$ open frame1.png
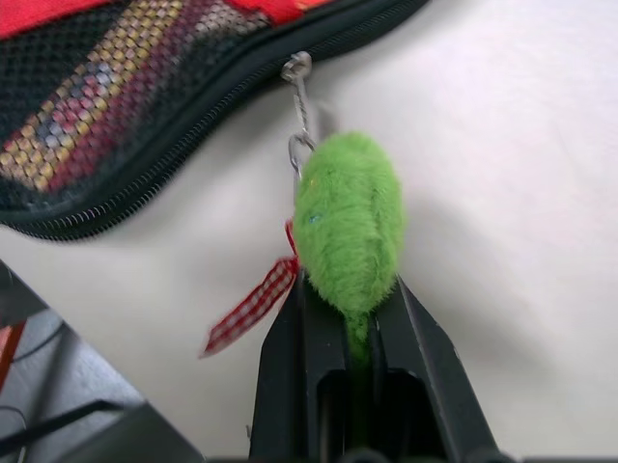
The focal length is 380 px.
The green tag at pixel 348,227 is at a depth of 69 mm.
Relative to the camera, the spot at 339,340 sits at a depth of 63 mm.
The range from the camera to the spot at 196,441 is 122 mm.
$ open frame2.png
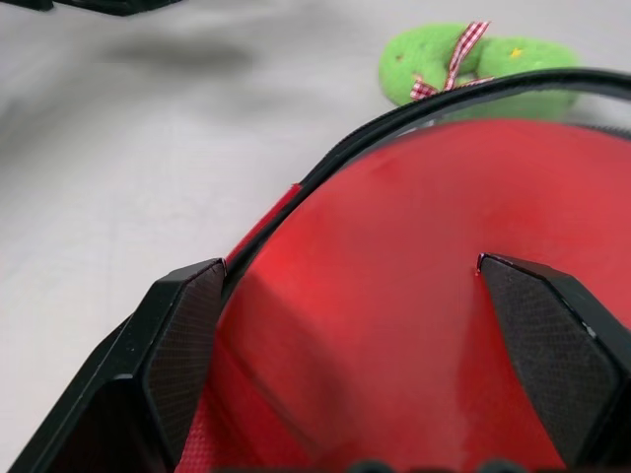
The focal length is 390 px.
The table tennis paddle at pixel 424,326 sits 96 mm from the camera.
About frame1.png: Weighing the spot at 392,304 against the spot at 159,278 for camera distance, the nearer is the spot at 392,304.
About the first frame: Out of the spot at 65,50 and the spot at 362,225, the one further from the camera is the spot at 65,50.
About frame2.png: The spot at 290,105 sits 195 mm from the camera.
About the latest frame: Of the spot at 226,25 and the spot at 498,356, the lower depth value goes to the spot at 498,356.
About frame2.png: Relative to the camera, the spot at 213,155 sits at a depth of 185 mm.
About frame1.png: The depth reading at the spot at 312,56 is 132 mm.
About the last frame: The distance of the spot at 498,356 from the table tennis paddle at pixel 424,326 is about 18 mm.
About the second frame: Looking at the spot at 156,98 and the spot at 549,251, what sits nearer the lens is the spot at 549,251.
